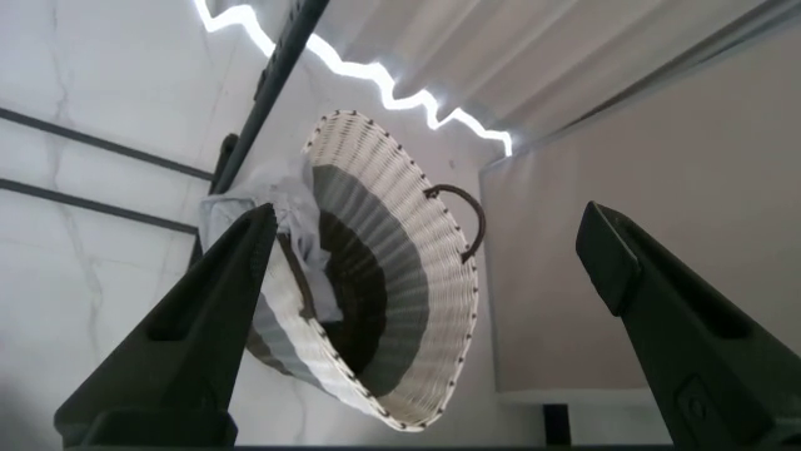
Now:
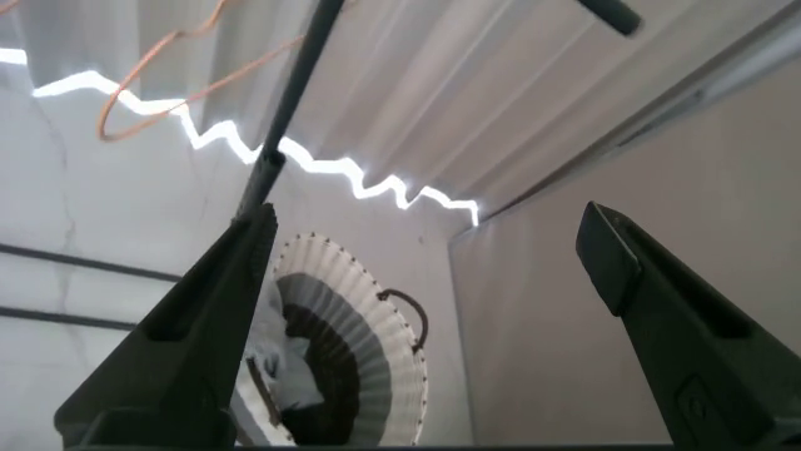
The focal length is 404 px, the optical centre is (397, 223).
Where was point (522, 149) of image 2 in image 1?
[577, 68]
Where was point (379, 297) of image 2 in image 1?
[427, 195]
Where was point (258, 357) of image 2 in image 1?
[293, 233]
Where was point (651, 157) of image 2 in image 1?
[740, 72]
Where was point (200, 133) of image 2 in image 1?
[214, 14]
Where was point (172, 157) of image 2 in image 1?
[182, 34]
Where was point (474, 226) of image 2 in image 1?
[508, 156]
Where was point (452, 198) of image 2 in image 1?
[486, 127]
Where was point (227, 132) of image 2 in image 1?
[244, 17]
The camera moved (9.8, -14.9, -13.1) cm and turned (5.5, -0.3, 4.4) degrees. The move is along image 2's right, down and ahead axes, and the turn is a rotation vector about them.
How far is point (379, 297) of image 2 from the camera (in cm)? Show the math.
Match in image 1: (427, 195)
Lens distortion: small
With the camera's turn undone = (427, 195) rotated by (-5.5, 0.3, -4.4) degrees = (428, 231)
Disparity in y = 231 - 297 = -66 px
Pixels from centre = 231 - 223 = 8 px
Depth = (focal length * move down - pixels from centre * move ahead) / disparity = (404 * (-14.9) - 8 * (-13.1)) / (-66) = (-6019.6 - (-104.8)) / (-66) = -5914.8 / (-66) = 89.6 cm
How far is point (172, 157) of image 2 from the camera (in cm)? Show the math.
Match in image 1: (182, 34)
Lens distortion: small
With the camera's turn undone = (182, 34) rotated by (-5.5, 0.3, -4.4) degrees = (181, 96)
Disparity in y = 96 - 157 = -61 px
Pixels from centre = 96 - 223 = -127 px
Depth = (focal length * move down - pixels from centre * move ahead) / disparity = (404 * (-14.9) - (-127) * (-13.1)) / (-61) = (-6019.6 - 1663.7) / (-61) = -7683.3 / (-61) = 126.0 cm
